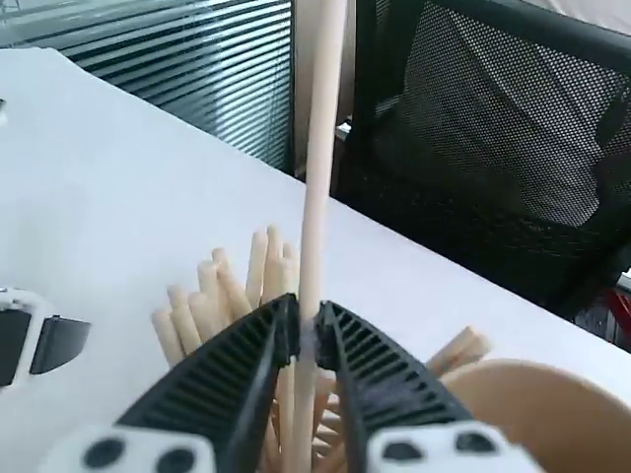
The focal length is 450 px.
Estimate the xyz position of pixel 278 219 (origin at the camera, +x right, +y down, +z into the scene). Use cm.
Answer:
(-3.3, -1.1, 46.9)

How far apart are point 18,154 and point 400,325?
440mm

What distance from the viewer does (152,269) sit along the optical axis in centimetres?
40.5

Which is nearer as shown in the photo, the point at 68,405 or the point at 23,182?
the point at 68,405

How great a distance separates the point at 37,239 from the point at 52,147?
142 millimetres

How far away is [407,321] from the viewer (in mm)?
399

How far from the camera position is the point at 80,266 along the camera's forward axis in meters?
0.398

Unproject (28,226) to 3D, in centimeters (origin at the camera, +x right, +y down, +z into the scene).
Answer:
(-26.4, -0.3, 42.1)

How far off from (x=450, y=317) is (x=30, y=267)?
37.3cm

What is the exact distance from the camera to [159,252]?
41.9 cm

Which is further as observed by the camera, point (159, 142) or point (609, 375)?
point (159, 142)

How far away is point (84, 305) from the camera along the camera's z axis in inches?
14.61

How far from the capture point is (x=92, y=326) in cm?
35.9

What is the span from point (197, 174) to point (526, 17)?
0.394 m

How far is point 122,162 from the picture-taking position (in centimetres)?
50.0

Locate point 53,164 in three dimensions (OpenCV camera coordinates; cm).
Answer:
(-27.6, -7.0, 48.4)

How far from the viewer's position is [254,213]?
0.472 meters

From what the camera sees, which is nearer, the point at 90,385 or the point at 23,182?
the point at 90,385

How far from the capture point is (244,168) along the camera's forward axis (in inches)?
20.41

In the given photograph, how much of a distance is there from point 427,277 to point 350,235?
0.088 meters

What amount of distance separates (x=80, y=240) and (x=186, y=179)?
0.127m
